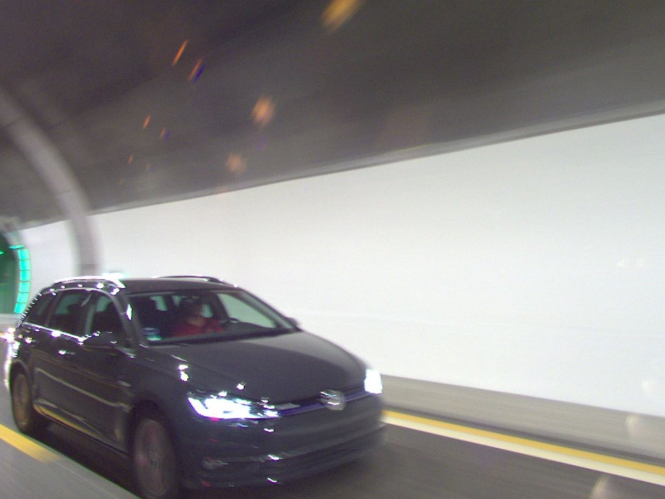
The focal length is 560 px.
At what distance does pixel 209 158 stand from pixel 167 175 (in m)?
1.72

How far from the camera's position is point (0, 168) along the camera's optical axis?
17355 millimetres

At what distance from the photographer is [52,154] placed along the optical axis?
1499cm

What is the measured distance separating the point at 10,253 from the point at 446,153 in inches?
870

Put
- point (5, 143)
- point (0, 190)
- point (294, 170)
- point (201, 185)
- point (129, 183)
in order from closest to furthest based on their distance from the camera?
point (294, 170)
point (201, 185)
point (129, 183)
point (5, 143)
point (0, 190)

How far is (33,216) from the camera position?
18.0 m

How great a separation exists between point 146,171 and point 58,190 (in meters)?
4.83

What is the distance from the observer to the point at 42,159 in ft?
50.3

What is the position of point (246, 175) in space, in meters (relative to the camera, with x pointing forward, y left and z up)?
(10.24, 1.53, 1.28)

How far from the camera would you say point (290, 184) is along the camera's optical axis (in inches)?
374

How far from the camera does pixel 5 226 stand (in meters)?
20.1

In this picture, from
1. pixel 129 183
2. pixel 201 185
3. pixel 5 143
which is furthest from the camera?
pixel 5 143

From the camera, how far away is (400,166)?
25.6 ft

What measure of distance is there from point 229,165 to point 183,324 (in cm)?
482

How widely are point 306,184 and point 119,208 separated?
6.68m

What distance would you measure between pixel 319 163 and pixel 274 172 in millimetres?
1191

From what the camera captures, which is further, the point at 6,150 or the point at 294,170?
the point at 6,150

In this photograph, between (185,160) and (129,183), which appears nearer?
(185,160)

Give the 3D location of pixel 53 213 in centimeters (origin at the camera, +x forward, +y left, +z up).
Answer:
(1690, 803, 101)

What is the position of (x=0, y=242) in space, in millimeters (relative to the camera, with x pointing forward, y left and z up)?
(23250, 13081, 244)

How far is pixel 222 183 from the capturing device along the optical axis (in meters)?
10.8

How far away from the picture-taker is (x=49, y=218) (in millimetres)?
17153
